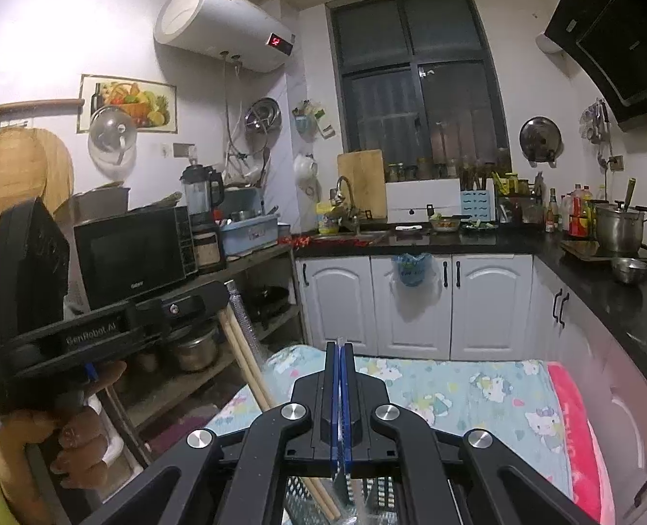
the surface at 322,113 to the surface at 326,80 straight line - 26.5 centimetres.
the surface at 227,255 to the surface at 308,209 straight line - 84.8 centimetres.
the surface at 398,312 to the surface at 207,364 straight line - 96.1 centimetres.
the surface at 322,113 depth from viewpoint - 193.5 centimetres.
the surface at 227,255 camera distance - 128.4 centimetres.
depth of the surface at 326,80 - 188.3 centimetres.
